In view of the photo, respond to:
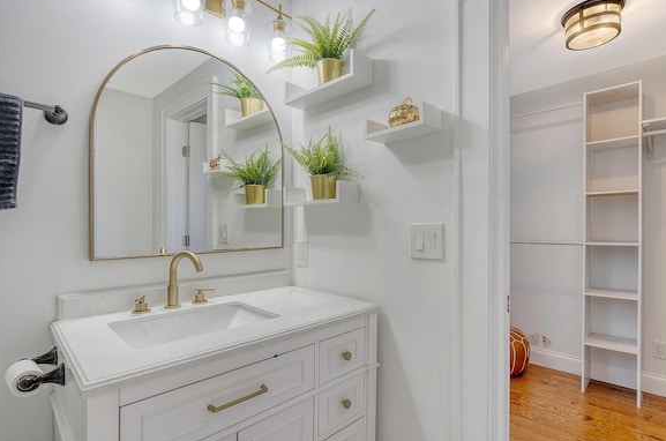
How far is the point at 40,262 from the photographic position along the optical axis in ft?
3.71

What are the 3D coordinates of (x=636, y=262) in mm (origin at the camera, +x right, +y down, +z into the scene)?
(2112, 293, 2318)

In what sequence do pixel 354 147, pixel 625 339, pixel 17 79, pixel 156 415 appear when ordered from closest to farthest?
pixel 156 415
pixel 17 79
pixel 354 147
pixel 625 339

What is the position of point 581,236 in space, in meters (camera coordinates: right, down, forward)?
(1.87, 0.12, 2.53)

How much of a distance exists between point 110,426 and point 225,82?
1330 millimetres

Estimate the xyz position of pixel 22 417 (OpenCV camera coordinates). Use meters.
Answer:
(-0.96, 0.61, 1.11)

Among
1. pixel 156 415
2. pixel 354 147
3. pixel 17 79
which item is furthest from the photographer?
pixel 354 147

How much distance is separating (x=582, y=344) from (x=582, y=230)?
831 mm

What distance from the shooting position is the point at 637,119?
2.27m

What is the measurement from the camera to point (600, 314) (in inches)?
97.0

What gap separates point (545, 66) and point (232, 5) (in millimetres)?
2136

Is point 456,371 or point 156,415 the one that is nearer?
point 156,415

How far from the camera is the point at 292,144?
179 centimetres

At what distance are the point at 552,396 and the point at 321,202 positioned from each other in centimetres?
214

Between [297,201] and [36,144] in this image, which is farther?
[297,201]

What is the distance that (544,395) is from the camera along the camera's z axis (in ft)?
7.46

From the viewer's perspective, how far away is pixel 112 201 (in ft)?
4.12

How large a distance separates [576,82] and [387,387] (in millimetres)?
2648

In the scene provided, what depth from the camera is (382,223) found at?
138 cm

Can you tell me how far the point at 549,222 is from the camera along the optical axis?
2710mm

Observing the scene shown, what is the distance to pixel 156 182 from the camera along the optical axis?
135 centimetres

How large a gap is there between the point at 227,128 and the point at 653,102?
2.74 m

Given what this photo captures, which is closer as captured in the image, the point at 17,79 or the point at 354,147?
the point at 17,79
